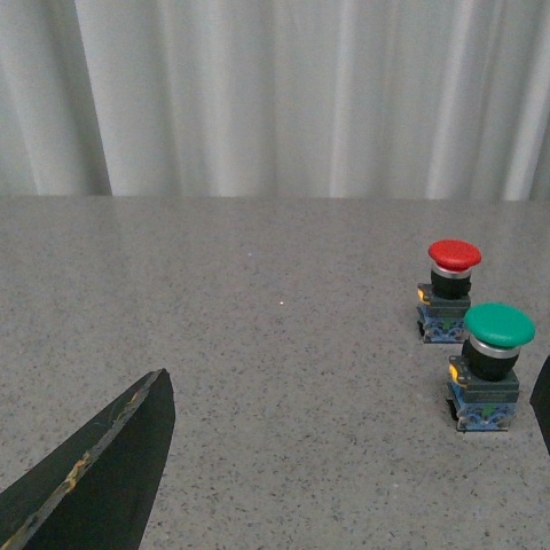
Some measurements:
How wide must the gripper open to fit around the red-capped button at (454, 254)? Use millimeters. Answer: 37
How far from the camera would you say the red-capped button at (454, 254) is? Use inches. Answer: 13.2
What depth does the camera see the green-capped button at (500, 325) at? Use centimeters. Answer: 25.8
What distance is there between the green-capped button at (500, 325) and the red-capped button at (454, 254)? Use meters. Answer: 0.090
